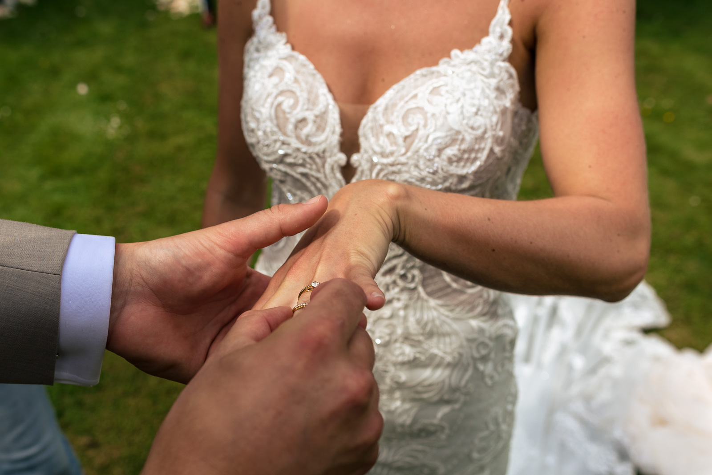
**Give me the direct distance from the white shirt cuff located at x=84, y=308 to the point at x=589, y=150. I need it in centimeters. Use a full sentence.**
The segment joining the white shirt cuff located at x=84, y=308 and the point at x=589, y=150 has a length of 31.6 cm.

**Which of the point at x=408, y=64 or the point at x=192, y=406 is the shorter distance from the camera? Use a full sentence.**
For the point at x=408, y=64 versus the point at x=192, y=406, closer to the camera is the point at x=192, y=406.

**Depth to the white shirt cuff, please. I need it in centimeters. Use a full sentence.**
The white shirt cuff appears at a camera distance of 44.6 cm.

**Estimate the distance between the camera and the point at x=127, y=290. I need it in centimeters. Use a full sentence.**
The point at x=127, y=290 sits 45.7 cm from the camera.

**How far is the point at x=589, y=150 from where the picture was taken? I need it in centimeters. Use a full sentence.**
The distance between the lens and the point at x=589, y=150 is 43.6 cm.

**Tell me the distance between the point at x=192, y=406 and the point at x=127, y=290. I need it in centimeters. Use a full sentence.**
The estimated distance from the point at x=127, y=290 to the point at x=192, y=406 is 15.8 cm.

